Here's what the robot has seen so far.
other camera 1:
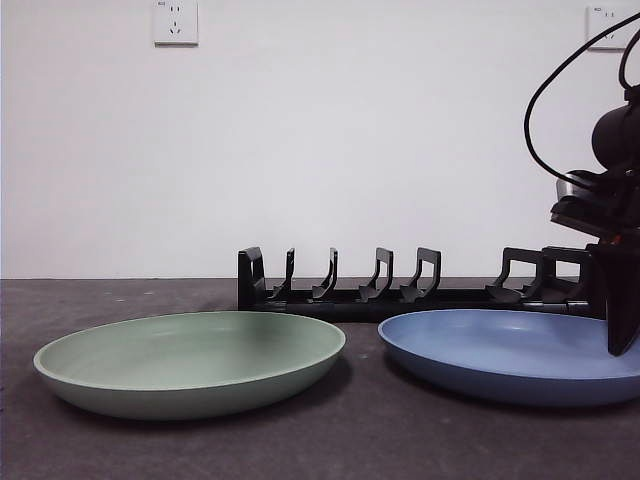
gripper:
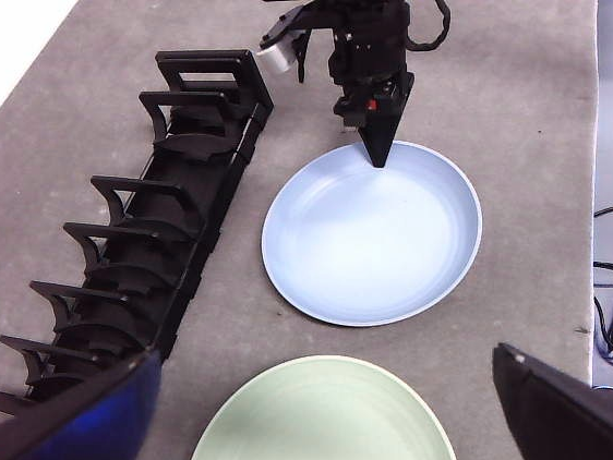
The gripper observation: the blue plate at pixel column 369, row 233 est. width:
7.9 inches
